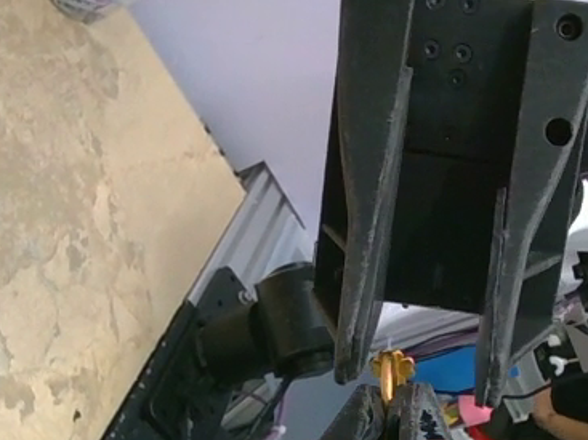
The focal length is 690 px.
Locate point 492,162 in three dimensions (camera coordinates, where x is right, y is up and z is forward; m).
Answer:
(0.061, 0.018, 0.205)

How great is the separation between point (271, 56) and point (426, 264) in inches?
23.76

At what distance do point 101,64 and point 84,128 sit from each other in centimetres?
8.4

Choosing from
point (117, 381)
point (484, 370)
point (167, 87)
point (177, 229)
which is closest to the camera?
point (484, 370)

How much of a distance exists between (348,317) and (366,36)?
9.0 cm

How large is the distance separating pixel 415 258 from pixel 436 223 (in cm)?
1.3

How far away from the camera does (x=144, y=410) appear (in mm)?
536

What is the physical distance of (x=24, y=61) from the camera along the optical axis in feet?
1.932

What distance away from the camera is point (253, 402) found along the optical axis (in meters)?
0.643

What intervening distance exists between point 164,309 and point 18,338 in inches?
5.85

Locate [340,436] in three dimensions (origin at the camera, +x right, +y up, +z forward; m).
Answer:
(0.007, -0.034, 0.106)

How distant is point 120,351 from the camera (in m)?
0.551

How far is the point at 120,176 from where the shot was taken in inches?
25.01

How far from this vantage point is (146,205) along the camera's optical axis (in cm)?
64.8

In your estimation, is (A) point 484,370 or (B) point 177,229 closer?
(A) point 484,370

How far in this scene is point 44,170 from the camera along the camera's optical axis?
1.835 ft

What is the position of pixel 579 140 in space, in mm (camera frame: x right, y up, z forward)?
(85, 24, 196)

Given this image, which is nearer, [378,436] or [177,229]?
[378,436]

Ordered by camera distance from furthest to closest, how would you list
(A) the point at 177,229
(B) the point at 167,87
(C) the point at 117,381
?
(B) the point at 167,87, (A) the point at 177,229, (C) the point at 117,381

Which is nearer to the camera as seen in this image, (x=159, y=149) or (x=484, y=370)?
(x=484, y=370)

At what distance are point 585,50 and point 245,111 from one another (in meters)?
0.654

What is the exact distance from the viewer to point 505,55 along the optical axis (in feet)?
0.676

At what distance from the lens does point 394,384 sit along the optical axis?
140mm
